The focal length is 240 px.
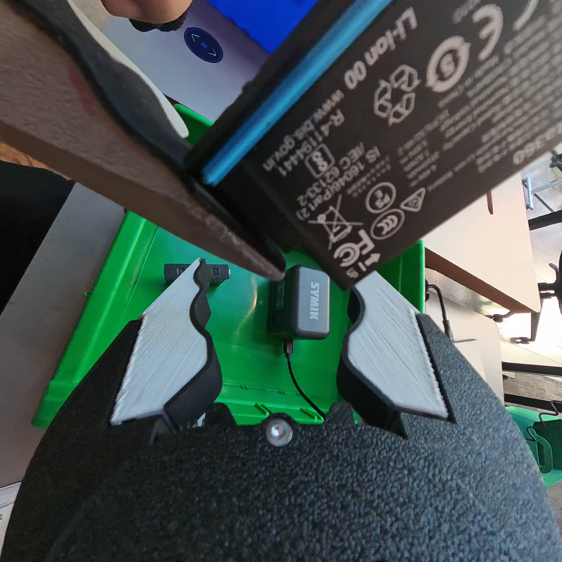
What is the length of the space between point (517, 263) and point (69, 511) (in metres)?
0.66

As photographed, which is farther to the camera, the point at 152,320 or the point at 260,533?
the point at 152,320

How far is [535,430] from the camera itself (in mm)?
1366

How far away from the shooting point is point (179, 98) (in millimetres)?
201

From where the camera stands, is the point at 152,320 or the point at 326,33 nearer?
the point at 326,33

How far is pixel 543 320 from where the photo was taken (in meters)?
2.18

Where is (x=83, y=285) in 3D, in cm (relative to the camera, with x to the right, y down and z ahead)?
(-17.6, 0.4, 21.0)

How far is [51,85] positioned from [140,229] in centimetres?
18.4

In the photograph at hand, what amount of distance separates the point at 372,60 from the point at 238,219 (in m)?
0.03

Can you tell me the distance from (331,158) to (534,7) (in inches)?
1.08

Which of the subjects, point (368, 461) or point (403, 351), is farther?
point (403, 351)

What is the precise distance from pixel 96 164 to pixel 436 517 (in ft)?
0.27

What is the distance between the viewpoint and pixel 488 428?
0.186ft

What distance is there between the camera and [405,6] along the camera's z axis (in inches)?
1.05

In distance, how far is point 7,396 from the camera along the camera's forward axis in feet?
0.58

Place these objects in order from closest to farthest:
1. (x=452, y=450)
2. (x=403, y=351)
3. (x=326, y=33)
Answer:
(x=326, y=33) → (x=452, y=450) → (x=403, y=351)

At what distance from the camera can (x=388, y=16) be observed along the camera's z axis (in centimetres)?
2.7

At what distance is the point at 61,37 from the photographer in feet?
0.10

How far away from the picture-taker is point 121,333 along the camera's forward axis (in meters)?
0.08

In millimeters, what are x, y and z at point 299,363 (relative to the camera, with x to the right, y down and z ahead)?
(22, 100, 289)

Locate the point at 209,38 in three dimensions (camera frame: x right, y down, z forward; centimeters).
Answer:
(-6.9, -23.3, 22.6)

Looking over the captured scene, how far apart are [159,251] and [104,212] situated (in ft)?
0.20

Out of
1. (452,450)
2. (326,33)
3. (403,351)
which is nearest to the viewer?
(326,33)
